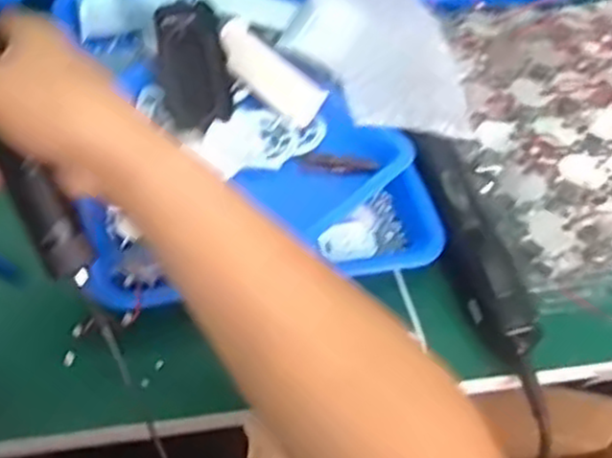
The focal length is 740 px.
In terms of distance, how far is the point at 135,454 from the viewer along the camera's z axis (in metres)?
0.718

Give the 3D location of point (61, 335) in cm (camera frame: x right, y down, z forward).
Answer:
(-16.2, 7.1, 47.7)

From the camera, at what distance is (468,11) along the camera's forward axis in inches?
27.34

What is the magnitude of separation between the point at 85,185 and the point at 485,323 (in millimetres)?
282

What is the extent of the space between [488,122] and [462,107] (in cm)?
2.6

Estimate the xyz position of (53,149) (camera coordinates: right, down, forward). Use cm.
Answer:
(-13.2, -4.2, 37.4)

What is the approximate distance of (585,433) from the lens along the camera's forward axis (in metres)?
1.108

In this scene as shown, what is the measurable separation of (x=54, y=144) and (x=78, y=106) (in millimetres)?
25

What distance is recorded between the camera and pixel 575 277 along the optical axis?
560 mm

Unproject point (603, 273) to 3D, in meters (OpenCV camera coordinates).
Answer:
(0.204, 0.030, 0.558)

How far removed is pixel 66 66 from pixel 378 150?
0.268 m

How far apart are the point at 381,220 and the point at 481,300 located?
0.092 meters

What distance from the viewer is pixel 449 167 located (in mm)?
587

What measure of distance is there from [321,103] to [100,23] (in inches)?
8.37

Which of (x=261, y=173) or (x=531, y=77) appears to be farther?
(x=531, y=77)

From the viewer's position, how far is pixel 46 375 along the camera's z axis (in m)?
0.465

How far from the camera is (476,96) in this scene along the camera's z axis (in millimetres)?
627

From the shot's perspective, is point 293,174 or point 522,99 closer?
point 293,174

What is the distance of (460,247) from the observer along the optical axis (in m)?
0.552

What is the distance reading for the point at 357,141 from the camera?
0.586 m

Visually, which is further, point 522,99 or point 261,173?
point 522,99
